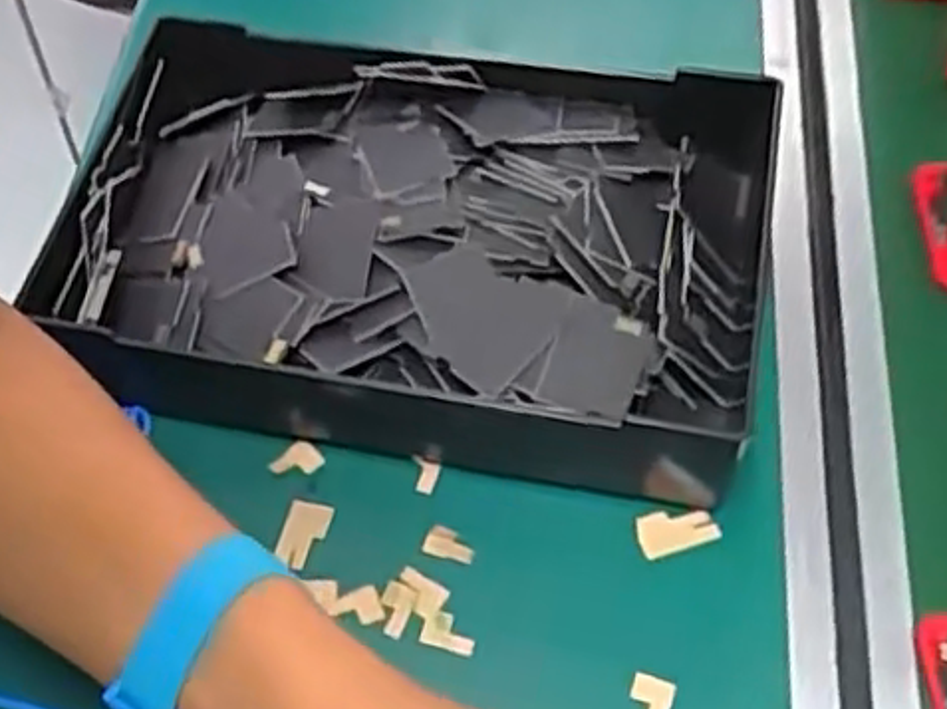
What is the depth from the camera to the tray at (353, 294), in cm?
43.6
